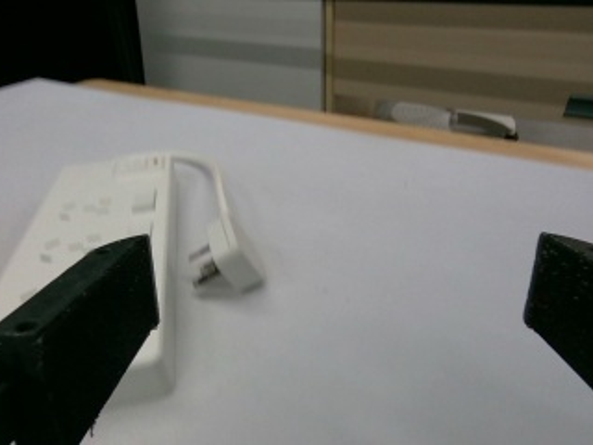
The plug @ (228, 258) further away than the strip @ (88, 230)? no
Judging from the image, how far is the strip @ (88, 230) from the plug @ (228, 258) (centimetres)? 9.8
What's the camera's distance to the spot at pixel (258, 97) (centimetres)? 169.7
